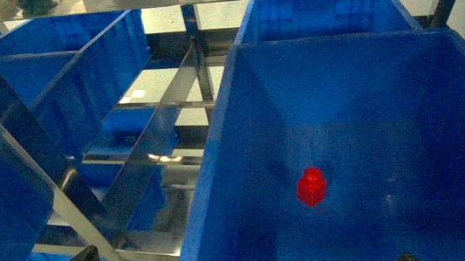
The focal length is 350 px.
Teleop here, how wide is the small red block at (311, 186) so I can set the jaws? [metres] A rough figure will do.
about 0.05 m
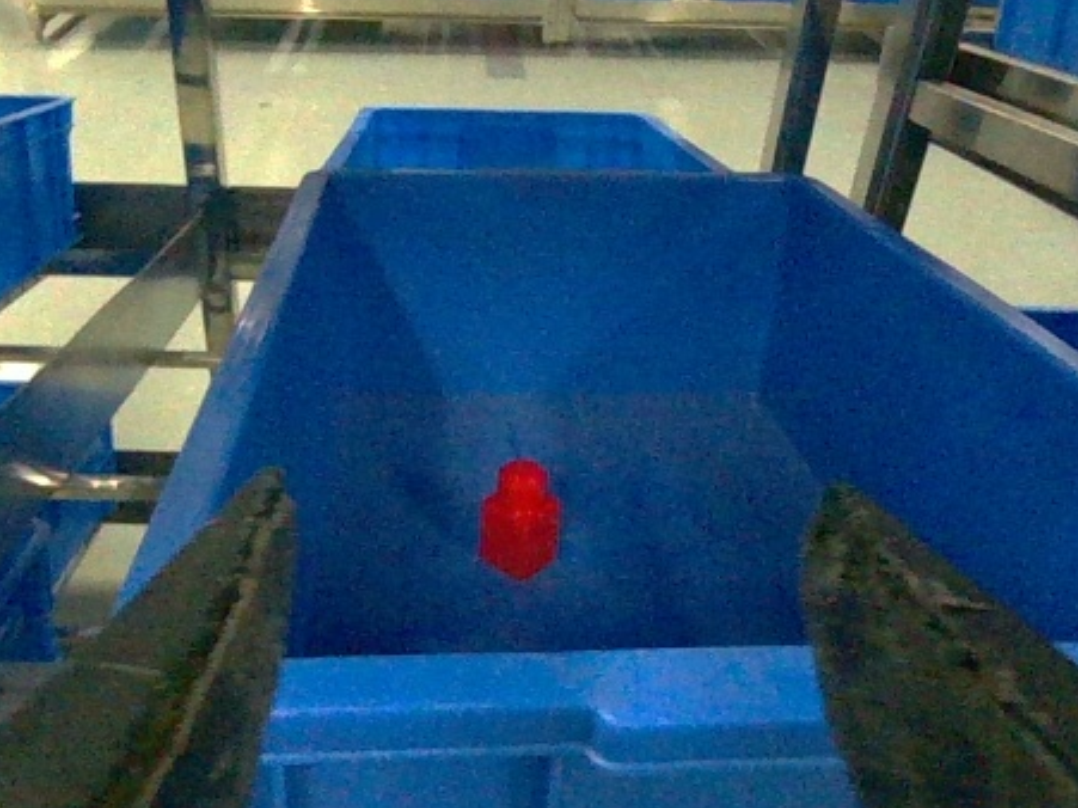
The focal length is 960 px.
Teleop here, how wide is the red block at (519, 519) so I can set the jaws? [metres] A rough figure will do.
about 0.04 m
